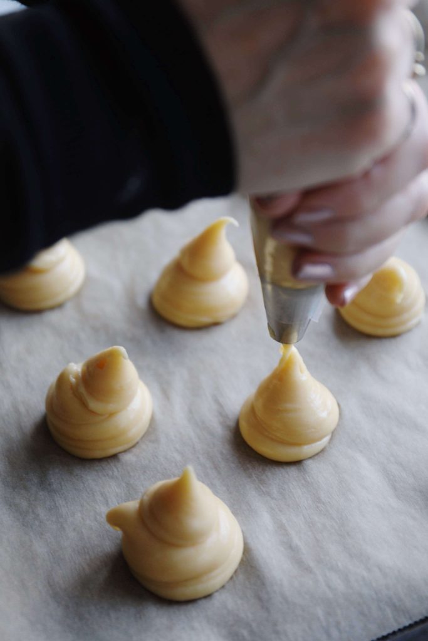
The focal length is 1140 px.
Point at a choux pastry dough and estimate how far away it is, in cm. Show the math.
Position in the image: (180, 538)
Endpoints: (130, 501), (230, 577)
Size in pixels = √((230 − 130)² + (577 − 501)²) = 126 px
Actual size ≈ 4.4 cm
Depth = focal length × actual size / size in pixels = 1140 × 4.4 / 126 = 39.8 cm
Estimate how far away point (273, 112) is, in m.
0.303
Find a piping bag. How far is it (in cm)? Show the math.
Position in the image: (283, 287)
Endpoints: (252, 210), (301, 338)
Size in pixels = √((301 − 252)² + (338 − 210)²) = 137 px
Actual size ≈ 4.4 cm
Depth = focal length × actual size / size in pixels = 1140 × 4.4 / 137 = 36.6 cm
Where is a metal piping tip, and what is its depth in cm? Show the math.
Position in the image: (291, 310)
Endpoints: (269, 329), (321, 285)
Size in pixels = √((321 − 269)² + (329 − 285)²) = 68 px
Actual size ≈ 2.3 cm
Depth = focal length × actual size / size in pixels = 1140 × 2.3 / 68 = 38.6 cm
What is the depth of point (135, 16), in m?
0.298
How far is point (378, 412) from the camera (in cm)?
46.5
